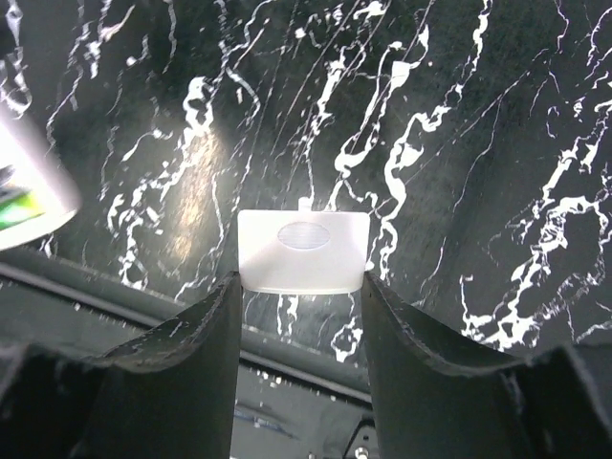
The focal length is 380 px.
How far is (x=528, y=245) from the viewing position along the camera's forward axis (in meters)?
0.310

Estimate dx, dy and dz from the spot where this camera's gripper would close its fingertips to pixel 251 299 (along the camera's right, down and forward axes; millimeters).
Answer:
(-52, 43, 201)

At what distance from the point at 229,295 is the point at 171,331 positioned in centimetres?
3.1

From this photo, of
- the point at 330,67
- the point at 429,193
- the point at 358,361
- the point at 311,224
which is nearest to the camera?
the point at 311,224

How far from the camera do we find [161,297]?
0.361 metres

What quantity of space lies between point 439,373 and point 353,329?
0.981 ft

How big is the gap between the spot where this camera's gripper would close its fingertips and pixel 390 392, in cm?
6.3

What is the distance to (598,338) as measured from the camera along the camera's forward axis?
12.95 inches

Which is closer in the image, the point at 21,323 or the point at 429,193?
the point at 429,193

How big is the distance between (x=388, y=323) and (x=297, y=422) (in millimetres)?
341

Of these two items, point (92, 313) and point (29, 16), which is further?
point (92, 313)

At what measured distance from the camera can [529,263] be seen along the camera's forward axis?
0.314 m

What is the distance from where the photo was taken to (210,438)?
0.286 ft

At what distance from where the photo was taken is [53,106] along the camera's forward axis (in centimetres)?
31.2

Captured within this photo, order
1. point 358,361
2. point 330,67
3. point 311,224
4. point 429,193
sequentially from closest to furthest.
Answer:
point 311,224 < point 330,67 < point 429,193 < point 358,361

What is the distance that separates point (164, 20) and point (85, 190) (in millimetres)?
161

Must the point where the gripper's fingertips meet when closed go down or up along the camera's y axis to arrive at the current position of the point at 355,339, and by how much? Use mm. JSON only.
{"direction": "down", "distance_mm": 81}

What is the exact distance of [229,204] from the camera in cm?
32.4

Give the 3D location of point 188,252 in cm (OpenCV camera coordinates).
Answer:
(-11.0, 1.8, 34.2)

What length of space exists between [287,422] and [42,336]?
26.9 cm

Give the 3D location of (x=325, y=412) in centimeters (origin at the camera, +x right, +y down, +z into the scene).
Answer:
(1.6, 18.2, 38.0)

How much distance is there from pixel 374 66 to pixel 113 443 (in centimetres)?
28.6

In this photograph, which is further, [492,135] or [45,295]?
[45,295]

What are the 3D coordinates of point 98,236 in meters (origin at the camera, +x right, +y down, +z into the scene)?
(-0.197, 0.003, 0.345)

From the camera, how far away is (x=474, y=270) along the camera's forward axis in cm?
32.0

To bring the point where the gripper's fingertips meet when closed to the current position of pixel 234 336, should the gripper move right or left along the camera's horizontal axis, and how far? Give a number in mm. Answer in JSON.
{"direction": "left", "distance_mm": 22}

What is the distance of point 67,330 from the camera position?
38.0 centimetres
